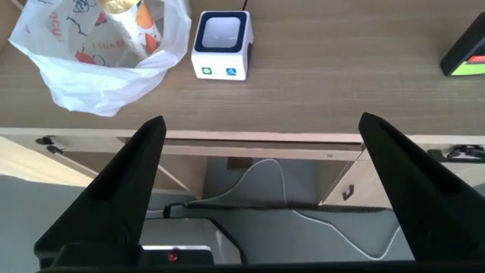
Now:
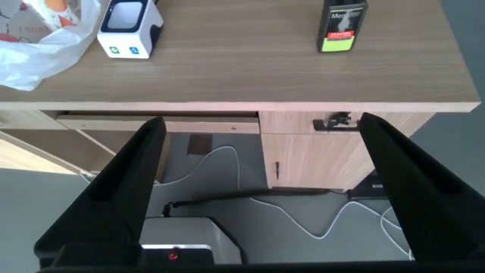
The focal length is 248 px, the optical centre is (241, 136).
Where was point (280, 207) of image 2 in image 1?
[330, 224]
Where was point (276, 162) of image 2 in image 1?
[351, 185]
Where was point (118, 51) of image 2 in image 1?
[211, 72]
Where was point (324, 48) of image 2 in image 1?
[456, 72]
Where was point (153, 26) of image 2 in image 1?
[249, 44]
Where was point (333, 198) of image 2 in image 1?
[387, 216]
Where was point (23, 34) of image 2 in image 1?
[96, 52]
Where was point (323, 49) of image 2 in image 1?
[454, 73]
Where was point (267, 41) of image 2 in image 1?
[379, 62]
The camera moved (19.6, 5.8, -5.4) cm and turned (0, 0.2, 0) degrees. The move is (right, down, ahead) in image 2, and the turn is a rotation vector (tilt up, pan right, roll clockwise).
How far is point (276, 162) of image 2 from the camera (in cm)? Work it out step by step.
In image 1: (351, 185)
Lens distortion: small
Without the rotation = (351, 185) rotated by (0, -0.2, 0) degrees = (350, 185)
Shift in x = 350 - 276 = 74 px
Pixels from centre = 350 - 241 = 109 px
Depth = (focal length × move right - pixels from centre × move ahead) / shift = (248 × 19.6 - 109 × (-5.4)) / 74 = (4860.8 - (-588.6)) / 74 = 5449.4 / 74 = 73.6 cm
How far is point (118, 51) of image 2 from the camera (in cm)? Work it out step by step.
In image 1: (211, 72)
Lens distortion: small
Without the rotation = (211, 72) rotated by (0, -0.2, 0) degrees = (210, 72)
Shift in x = 210 - 118 = 92 px
Pixels from centre = 210 - 241 = -31 px
Depth = (focal length × move right - pixels from centre × move ahead) / shift = (248 × 19.6 - (-31) × (-5.4)) / 92 = (4860.8 - 167.4) / 92 = 4693.4 / 92 = 51.0 cm
